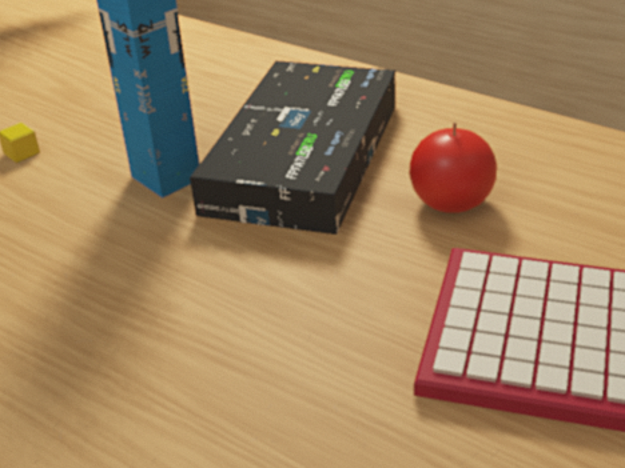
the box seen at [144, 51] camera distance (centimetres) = 64.8
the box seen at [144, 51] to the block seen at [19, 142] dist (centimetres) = 17.6
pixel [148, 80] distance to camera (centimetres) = 66.1
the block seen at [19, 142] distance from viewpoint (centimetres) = 76.2
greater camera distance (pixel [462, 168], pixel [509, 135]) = pixel [509, 135]
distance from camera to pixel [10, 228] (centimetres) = 69.4
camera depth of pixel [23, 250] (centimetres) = 67.1
